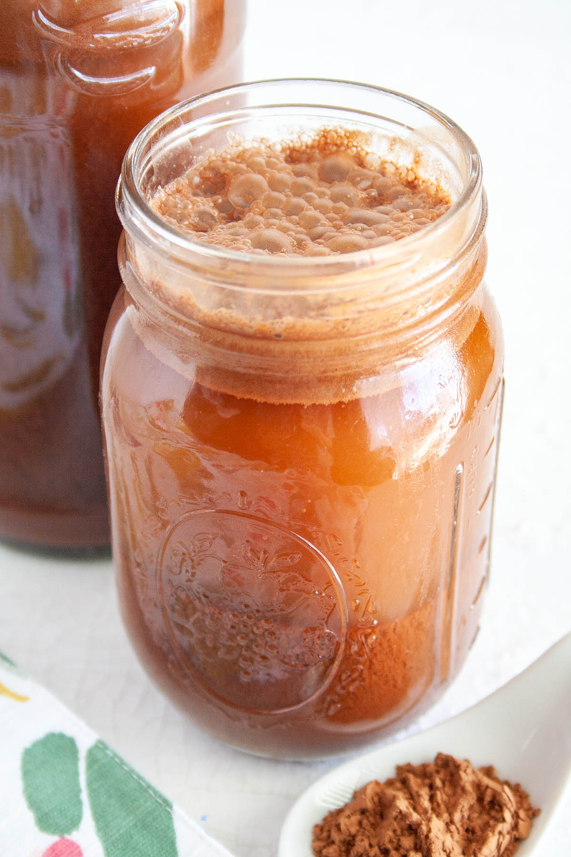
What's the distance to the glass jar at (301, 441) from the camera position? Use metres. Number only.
0.297
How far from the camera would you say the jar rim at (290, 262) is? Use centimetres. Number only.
28.3
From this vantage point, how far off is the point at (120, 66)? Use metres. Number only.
0.323
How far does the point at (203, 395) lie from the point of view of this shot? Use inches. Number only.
11.9
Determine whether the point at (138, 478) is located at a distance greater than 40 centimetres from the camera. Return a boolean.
false
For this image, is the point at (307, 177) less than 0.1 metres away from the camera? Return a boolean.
false
